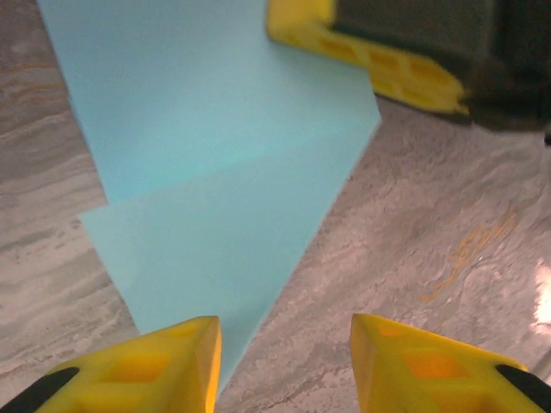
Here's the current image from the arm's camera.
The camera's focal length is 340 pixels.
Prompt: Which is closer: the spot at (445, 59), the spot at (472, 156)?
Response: the spot at (445, 59)

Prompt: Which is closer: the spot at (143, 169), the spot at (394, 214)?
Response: the spot at (143, 169)

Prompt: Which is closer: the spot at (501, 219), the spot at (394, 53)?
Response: the spot at (394, 53)

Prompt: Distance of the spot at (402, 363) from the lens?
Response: 6.4 cm

